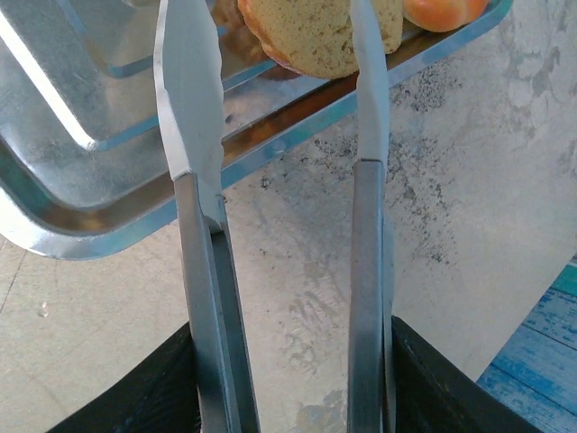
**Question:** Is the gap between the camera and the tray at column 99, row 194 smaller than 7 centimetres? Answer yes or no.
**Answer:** No

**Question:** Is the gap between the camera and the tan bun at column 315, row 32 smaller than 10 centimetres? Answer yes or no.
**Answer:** No

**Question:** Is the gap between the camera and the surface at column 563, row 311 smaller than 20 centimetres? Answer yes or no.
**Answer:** No

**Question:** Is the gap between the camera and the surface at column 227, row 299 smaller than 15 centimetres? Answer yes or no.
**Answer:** Yes

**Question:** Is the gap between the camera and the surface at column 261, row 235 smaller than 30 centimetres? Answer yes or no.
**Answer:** Yes

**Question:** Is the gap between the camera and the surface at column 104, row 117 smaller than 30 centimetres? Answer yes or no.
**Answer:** Yes

